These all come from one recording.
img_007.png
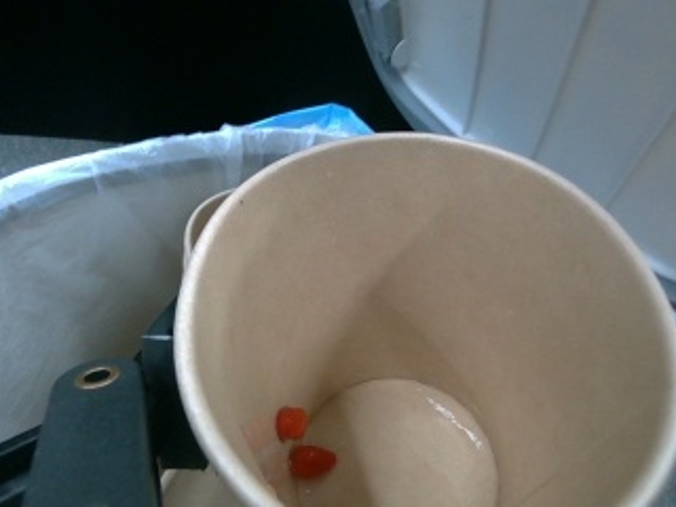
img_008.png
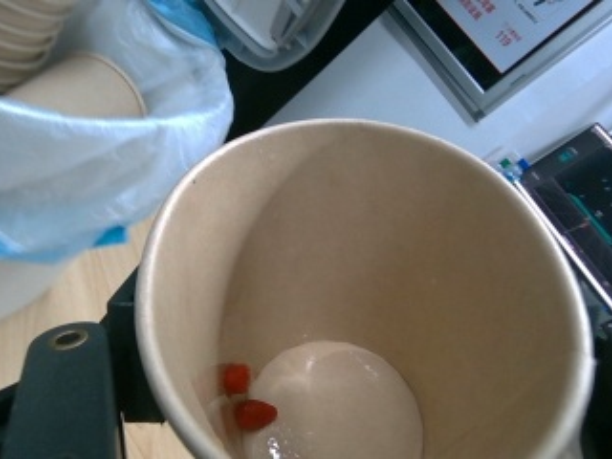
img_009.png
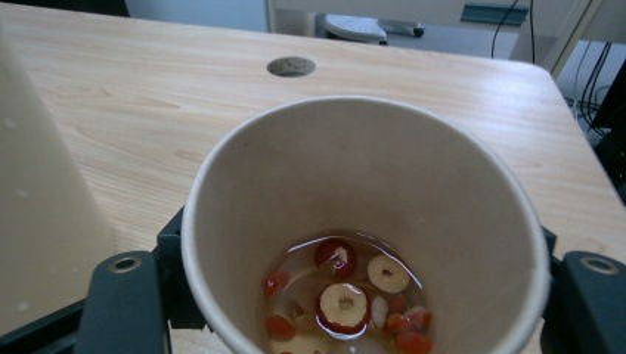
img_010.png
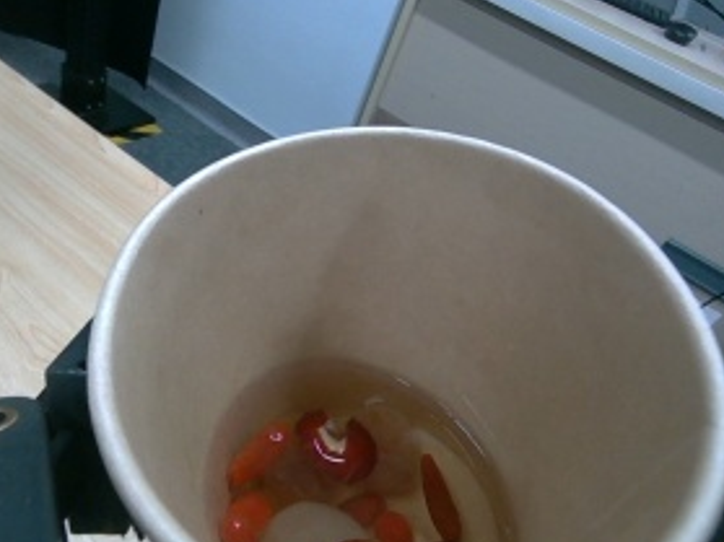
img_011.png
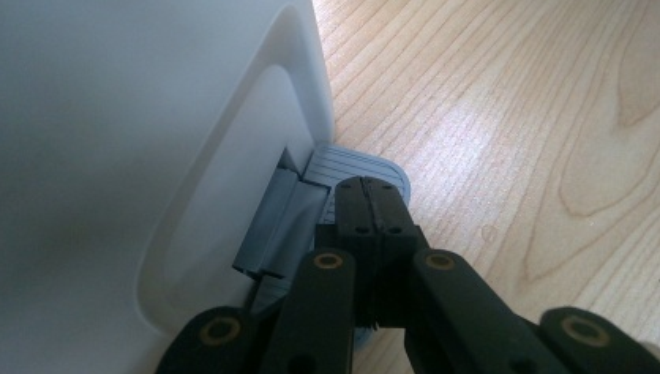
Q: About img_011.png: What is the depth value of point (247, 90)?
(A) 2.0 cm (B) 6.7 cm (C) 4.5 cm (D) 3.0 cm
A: B
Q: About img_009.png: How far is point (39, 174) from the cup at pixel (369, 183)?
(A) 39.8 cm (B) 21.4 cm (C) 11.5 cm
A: C
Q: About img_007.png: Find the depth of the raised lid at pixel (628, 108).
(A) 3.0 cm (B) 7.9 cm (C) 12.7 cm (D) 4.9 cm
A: C
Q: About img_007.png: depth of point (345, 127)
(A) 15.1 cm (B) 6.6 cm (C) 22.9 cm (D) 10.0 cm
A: C
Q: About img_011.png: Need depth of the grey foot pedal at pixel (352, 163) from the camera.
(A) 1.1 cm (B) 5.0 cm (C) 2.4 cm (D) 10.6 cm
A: D
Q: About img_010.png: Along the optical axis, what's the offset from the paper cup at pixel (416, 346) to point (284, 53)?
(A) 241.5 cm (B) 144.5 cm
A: B
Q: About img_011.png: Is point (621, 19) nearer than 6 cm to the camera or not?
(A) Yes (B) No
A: B
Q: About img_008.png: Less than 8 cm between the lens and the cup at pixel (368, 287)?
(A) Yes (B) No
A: B
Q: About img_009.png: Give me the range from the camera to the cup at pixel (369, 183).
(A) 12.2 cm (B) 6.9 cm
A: A
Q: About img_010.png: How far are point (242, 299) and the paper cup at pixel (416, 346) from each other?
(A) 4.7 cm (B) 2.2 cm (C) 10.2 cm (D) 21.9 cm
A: A
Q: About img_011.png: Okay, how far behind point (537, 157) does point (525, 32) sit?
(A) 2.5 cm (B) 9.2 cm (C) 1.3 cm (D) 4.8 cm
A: A
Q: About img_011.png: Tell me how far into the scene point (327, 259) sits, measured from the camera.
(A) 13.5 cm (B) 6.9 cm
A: B
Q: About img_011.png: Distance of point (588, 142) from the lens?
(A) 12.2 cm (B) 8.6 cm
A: A
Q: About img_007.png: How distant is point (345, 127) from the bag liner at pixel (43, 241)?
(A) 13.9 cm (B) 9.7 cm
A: A
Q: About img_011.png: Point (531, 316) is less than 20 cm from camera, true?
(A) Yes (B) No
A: A
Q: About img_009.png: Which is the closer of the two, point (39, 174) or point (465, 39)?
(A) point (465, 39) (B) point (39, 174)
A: B
